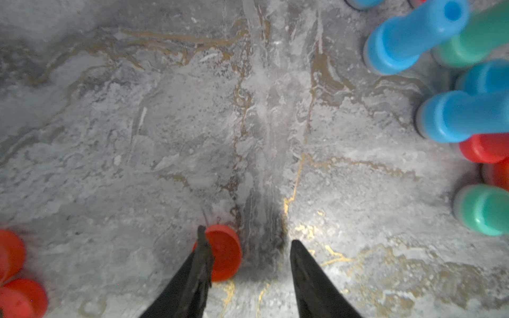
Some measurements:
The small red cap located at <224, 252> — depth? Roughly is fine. Maybe 10 cm.
